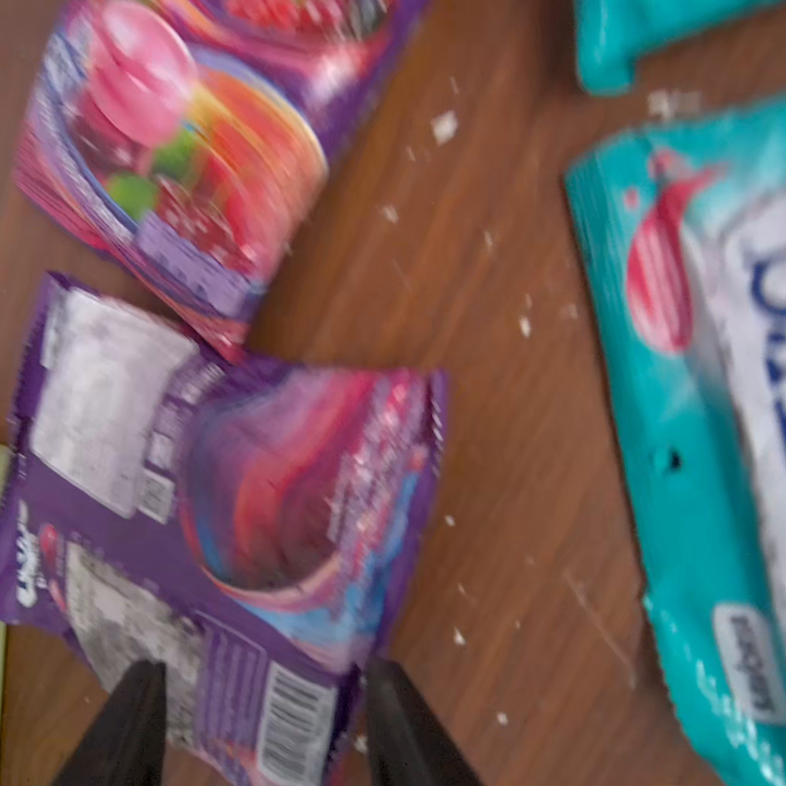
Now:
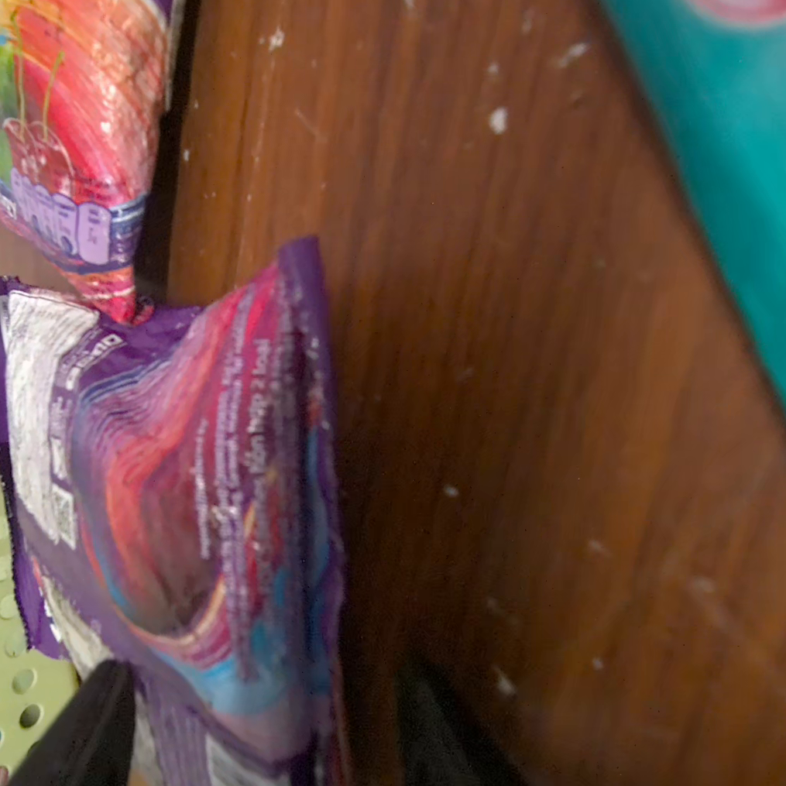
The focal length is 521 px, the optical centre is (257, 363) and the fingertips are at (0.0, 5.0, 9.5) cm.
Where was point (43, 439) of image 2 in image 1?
[139, 431]
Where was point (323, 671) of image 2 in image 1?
[374, 621]
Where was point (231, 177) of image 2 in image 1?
[328, 281]
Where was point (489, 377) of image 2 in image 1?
[488, 459]
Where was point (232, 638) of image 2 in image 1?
[333, 592]
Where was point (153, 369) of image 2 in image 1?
[256, 401]
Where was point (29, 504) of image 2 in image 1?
[80, 480]
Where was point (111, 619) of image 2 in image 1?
[187, 580]
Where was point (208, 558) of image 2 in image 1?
[334, 541]
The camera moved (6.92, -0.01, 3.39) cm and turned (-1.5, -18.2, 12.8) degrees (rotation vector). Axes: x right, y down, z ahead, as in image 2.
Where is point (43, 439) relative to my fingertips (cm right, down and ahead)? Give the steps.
Same point in image 1: (139, 431)
Lens distortion: small
Corrected for the turn = (139, 431) rotated by (1.5, 18.2, -12.8) degrees = (321, 422)
Shift in x = 321 − 43 = 278 px
Pixels from centre = 321 − 257 = 64 px
Depth = (focal length × move right − pixels from centre × move ahead) / shift = (521 × 6.92 − 64 × 3.39) / 278 = (3605.32 − 216.96) / 278 = 3388.36 / 278 = 12.2 cm
Right of the camera ≈ -5.0 cm
Down from the camera ≈ 1.6 cm
From the fingertips = (right, down, depth) − fingertips = (-5.0, 1.6, 12.2) − (0.0, 5.0, 9.5) = (-5.0, -3.4, 2.7) cm
Between the fingers? no
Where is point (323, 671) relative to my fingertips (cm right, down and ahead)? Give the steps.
Same point in image 1: (374, 621)
Lens distortion: small
Corrected for the turn = (374, 621) rotated by (1.5, 18.2, -12.8) degrees = (629, 586)
Shift in x = 629 − 323 = 306 px
Pixels from centre = 629 − 257 = 372 px
Depth = (focal length × move right − pixels from centre × move ahead) / shift = (521 × 6.92 − 372 × 3.39) / 306 = (3605.32 − 1261.08) / 306 = 2344.24 / 306 = 7.7 cm
Right of the camera ≈ 1.0 cm
Down from the camera ≈ 4.2 cm
From the fingertips = (right, down, depth) − fingertips = (1.0, 4.2, 7.7) − (0.0, 5.0, 9.5) = (1.0, -0.8, -1.8) cm
Between the fingers? maybe
